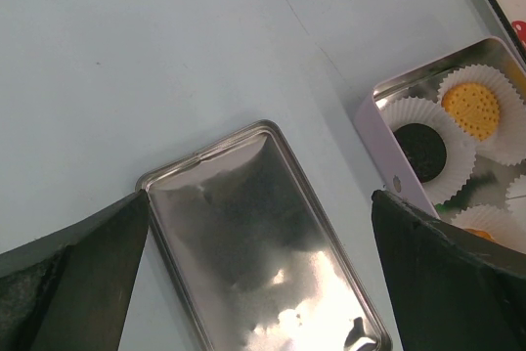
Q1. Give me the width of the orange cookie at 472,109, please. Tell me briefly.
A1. Approximately 5 cm.

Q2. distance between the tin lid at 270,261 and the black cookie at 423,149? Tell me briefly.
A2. Looks like 15 cm.

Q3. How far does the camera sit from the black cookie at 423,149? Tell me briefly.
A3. Roughly 29 cm.

